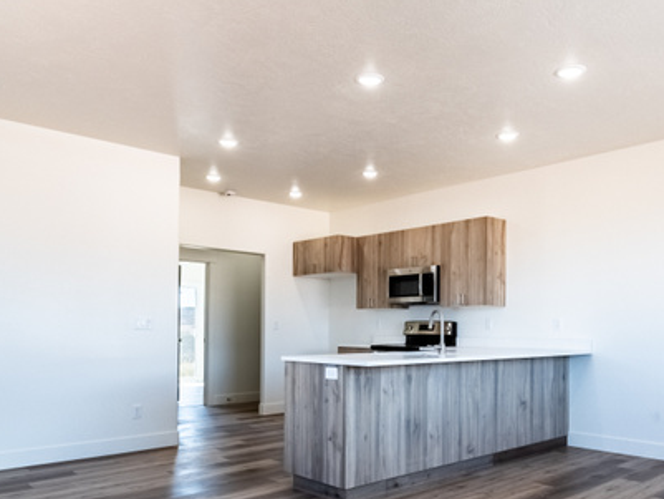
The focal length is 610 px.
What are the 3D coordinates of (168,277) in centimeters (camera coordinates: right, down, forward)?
(-149, 31, 584)

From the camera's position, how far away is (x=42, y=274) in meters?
5.18

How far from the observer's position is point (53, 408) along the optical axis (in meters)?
5.11

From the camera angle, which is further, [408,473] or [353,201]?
[353,201]

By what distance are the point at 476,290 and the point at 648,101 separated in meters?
2.52

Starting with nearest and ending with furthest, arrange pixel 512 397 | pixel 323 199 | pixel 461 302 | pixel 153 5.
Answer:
pixel 153 5
pixel 512 397
pixel 461 302
pixel 323 199

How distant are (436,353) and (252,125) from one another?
91.0 inches

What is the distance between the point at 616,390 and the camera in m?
5.22

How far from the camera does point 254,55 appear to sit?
374 cm

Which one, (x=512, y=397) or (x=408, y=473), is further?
(x=512, y=397)

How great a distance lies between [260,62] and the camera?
3.83m

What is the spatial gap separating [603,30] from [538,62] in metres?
0.46

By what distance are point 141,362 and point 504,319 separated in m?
3.60

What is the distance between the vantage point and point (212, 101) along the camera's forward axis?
451 centimetres

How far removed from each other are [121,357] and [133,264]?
0.83 m

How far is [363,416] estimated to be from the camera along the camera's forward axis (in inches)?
157

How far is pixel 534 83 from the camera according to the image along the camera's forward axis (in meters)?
4.04

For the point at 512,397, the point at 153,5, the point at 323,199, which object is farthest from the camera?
the point at 323,199

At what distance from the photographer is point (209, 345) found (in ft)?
29.5

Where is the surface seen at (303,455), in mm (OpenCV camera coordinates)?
(-179, 1459, 4151)

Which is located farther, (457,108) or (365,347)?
(365,347)

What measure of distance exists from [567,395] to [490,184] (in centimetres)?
231

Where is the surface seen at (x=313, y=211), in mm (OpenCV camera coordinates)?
(-197, -442, 8416)
